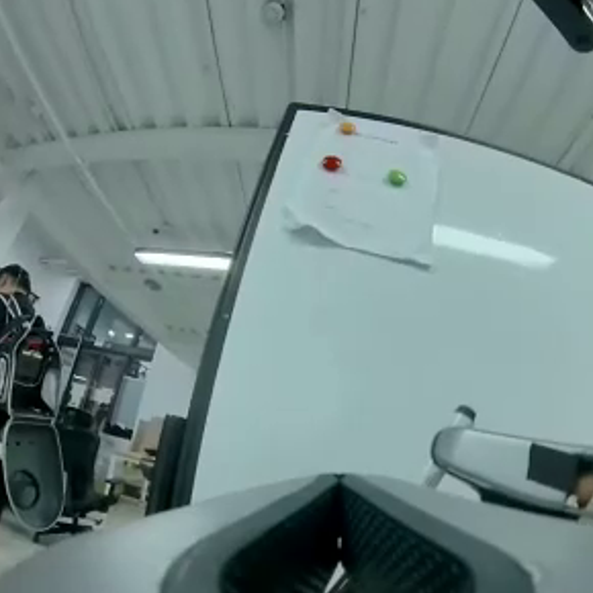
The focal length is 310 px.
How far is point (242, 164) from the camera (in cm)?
184.9
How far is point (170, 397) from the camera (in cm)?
303.2
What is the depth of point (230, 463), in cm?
26.9
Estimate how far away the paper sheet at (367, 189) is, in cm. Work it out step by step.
Physical span ≈ 19.6 cm
Edge pixels: (301, 173), (435, 206)
Apparent span = √((435 - 301)² + (206 - 173)²) = 138 px
Distance from the camera = focal length · physical span / apparent span = 310 · 19.6 / 138 = 44.0 cm
